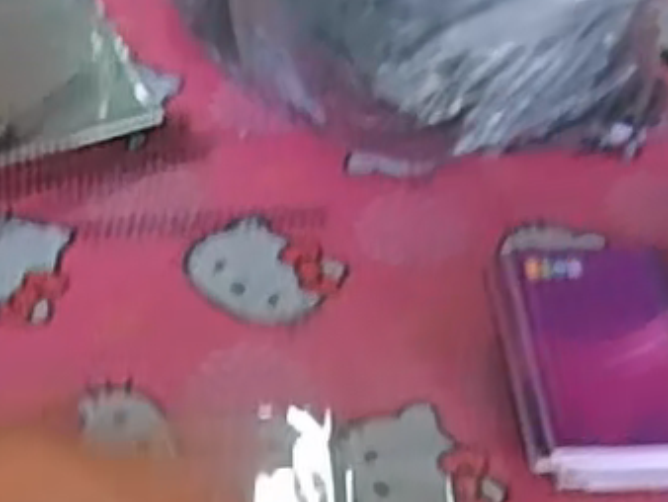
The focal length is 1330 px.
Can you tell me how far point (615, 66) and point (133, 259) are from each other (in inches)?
12.60

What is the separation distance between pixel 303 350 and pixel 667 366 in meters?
0.198

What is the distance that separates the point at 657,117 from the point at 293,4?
259 mm

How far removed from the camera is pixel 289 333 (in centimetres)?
75.0

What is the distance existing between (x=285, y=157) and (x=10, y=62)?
0.208 metres

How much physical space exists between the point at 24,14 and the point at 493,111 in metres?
0.353

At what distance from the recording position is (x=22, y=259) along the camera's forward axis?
2.545 feet

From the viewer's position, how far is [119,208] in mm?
803

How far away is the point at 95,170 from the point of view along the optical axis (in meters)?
0.826

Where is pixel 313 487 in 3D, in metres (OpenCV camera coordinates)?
(-0.010, 0.121, 0.685)

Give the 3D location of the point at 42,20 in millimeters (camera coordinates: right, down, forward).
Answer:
(-203, -160, 933)

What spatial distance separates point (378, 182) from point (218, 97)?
122 mm

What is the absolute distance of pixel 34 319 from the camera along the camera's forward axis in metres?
0.748

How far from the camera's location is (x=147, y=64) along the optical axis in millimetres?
898

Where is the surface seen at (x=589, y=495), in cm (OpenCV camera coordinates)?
(13.1, 12.5, 68.1)

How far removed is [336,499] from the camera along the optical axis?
26.82 inches

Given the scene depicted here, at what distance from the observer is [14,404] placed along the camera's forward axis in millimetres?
698

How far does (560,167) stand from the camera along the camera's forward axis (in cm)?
85.9
